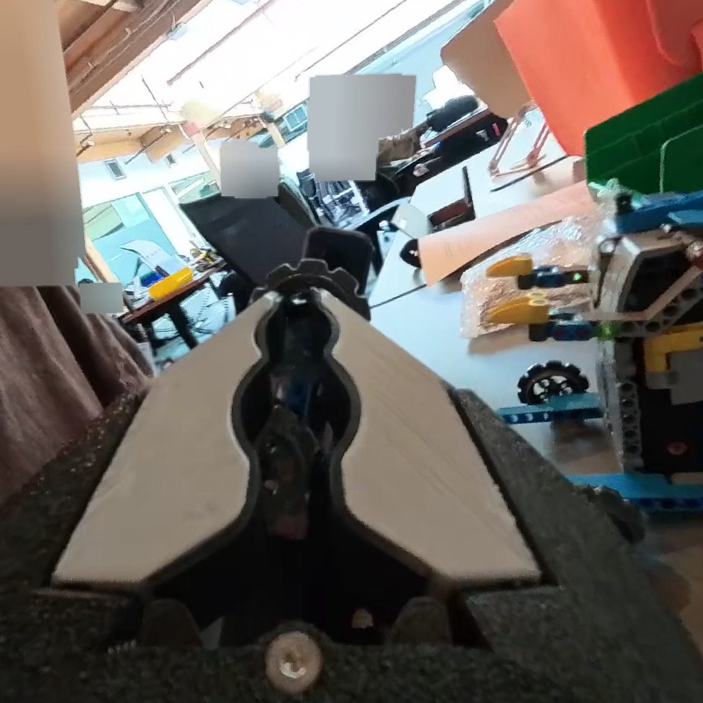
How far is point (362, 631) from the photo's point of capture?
240 millimetres

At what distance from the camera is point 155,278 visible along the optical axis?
393.3 centimetres

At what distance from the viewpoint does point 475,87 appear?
1.186 m

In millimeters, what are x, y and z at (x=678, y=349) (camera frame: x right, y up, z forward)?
(123, 1, 206)

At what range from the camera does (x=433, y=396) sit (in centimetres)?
9.6

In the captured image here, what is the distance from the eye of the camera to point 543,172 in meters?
0.976

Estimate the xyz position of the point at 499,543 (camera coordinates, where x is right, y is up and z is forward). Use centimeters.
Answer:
(1.9, -2.6, 7.0)

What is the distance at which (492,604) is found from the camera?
2.49 inches

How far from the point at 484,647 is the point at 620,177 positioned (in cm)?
61.8

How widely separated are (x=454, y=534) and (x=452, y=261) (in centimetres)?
61.3

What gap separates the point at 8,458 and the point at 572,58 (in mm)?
761

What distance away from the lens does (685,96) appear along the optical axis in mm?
532

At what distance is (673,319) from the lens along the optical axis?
0.661 feet

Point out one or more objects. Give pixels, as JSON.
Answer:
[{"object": "grey toothed wheel", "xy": [314, 276]}]
